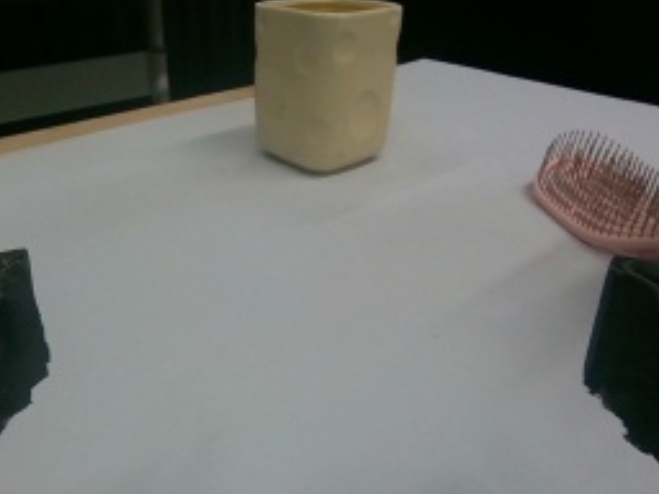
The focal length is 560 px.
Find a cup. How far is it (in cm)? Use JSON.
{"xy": [325, 34], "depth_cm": 35.1}
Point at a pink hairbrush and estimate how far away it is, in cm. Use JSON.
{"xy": [639, 217], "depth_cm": 32.8}
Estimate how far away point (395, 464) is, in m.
0.192
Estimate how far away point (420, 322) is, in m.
0.261
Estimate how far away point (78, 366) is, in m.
0.233
